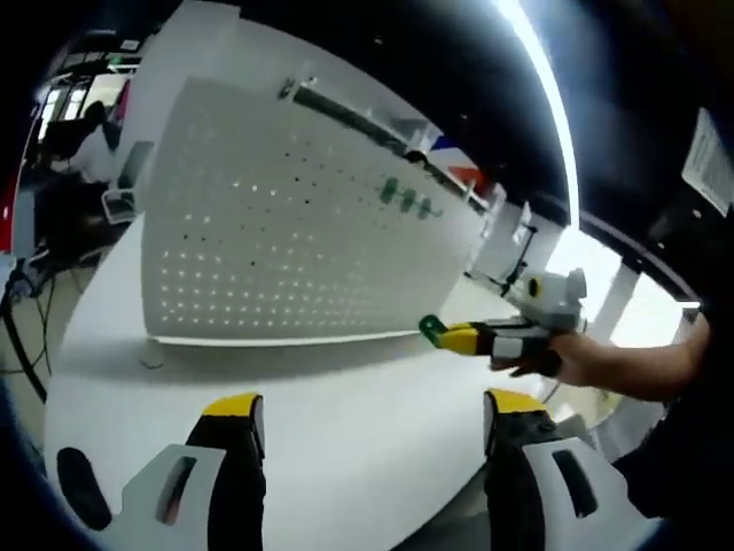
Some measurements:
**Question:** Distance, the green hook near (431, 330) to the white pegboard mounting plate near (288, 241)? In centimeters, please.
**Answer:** roughly 22.6 cm

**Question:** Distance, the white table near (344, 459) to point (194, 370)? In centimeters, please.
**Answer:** roughly 24.6 cm

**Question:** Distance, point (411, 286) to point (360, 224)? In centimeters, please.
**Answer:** roughly 22.4 cm

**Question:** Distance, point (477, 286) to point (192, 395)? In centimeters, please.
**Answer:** roughly 199.8 cm

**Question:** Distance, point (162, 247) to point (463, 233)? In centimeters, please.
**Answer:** roughly 61.4 cm

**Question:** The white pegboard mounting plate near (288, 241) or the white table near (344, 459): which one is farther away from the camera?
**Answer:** the white pegboard mounting plate

